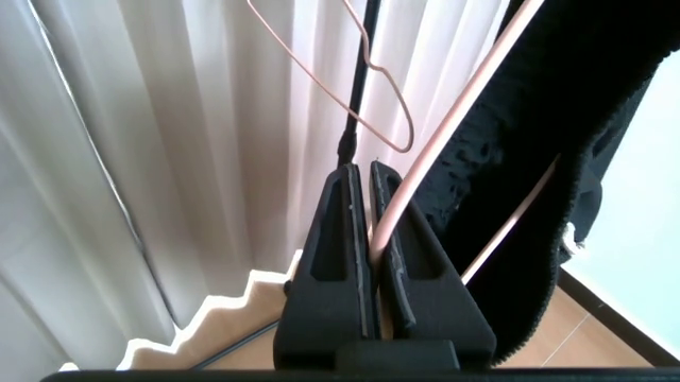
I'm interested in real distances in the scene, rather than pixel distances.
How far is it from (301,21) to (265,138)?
26.8 cm

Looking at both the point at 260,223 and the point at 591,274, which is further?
the point at 591,274

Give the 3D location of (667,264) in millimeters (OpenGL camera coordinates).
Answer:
(1094, -239, -1130)

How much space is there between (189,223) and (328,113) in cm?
44.1

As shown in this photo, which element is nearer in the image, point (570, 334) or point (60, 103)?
point (60, 103)

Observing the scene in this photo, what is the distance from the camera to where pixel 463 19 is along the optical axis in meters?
0.951

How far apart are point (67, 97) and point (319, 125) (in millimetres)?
509

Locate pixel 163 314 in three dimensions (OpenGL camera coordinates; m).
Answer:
(-0.510, -0.360, -1.014)

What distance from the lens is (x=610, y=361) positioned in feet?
4.004

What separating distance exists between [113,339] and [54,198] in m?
0.536

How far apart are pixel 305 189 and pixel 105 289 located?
1.844ft

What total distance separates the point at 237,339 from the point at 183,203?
0.586 metres

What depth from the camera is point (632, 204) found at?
1175 millimetres

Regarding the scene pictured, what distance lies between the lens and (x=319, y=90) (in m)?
0.805

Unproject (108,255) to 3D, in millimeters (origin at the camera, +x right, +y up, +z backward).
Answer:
(-514, -142, -778)

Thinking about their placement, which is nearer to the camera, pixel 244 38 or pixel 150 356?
pixel 244 38

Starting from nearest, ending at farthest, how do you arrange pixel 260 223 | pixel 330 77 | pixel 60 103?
pixel 60 103
pixel 330 77
pixel 260 223

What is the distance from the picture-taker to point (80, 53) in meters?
0.508

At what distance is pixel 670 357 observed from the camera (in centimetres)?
116.5

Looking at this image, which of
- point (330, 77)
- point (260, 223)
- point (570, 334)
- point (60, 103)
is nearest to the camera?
point (60, 103)

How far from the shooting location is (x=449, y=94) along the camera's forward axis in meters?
1.146

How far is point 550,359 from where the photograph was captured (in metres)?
1.206

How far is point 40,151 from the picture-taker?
565 mm
